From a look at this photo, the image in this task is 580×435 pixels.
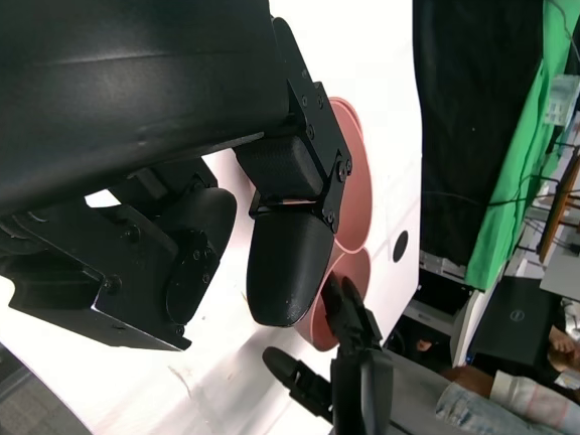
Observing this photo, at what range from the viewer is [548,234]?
109.2 cm

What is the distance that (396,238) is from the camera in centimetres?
67.0

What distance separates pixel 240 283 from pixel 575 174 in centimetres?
112.5

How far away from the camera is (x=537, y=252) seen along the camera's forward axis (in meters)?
1.129

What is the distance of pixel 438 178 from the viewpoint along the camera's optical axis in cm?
100.6

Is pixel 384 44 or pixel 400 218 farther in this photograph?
pixel 400 218

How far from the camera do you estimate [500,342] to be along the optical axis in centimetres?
136.1

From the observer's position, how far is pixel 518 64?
29.85 inches

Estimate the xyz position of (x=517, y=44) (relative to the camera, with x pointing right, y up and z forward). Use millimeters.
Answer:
(426, 325, 740)

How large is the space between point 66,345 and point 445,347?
1700 millimetres

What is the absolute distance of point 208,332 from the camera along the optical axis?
352mm

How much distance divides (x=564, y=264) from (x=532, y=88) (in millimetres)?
850

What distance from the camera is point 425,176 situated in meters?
1.023

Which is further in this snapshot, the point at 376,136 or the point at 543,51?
the point at 543,51

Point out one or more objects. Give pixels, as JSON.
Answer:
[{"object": "person", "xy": [533, 406]}]

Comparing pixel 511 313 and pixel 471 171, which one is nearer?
pixel 471 171

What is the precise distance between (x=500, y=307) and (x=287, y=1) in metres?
1.439

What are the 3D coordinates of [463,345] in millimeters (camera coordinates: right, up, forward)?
(604, -447, 1365)
